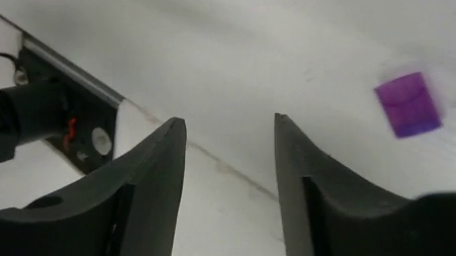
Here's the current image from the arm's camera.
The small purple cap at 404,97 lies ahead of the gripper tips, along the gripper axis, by 4.7 cm.
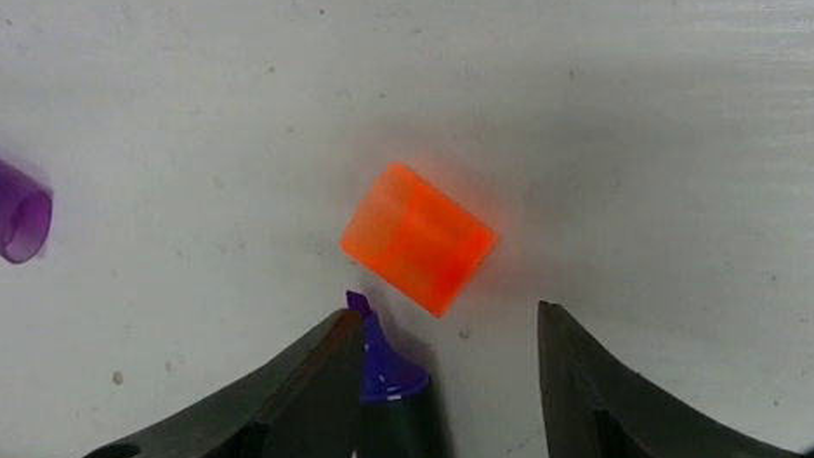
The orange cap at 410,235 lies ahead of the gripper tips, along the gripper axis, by 2.2 cm.
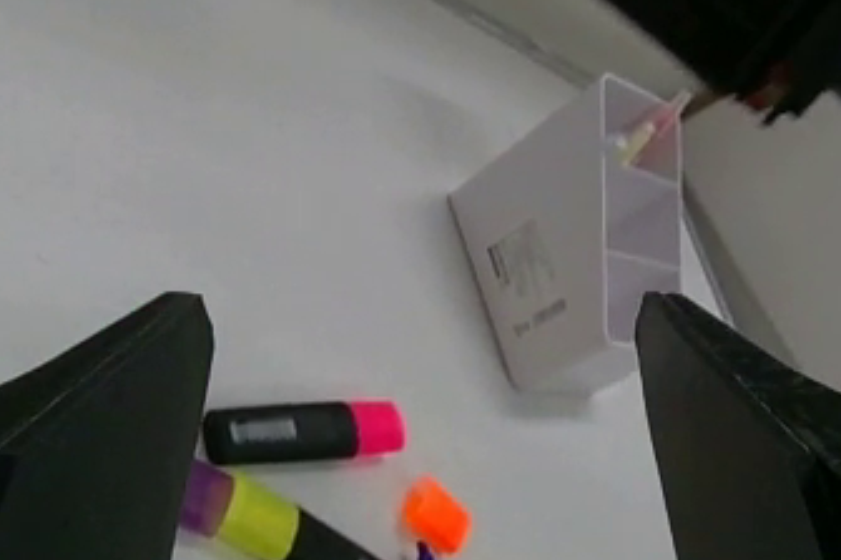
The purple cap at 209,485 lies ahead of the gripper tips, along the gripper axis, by 7.1 cm.
